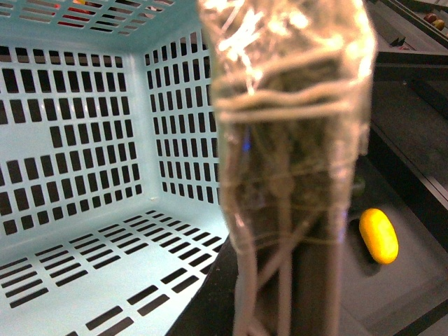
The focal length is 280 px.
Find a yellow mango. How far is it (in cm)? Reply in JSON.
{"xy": [378, 236], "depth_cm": 62.6}
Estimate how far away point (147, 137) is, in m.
0.359
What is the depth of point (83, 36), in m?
0.282
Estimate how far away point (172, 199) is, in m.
0.362
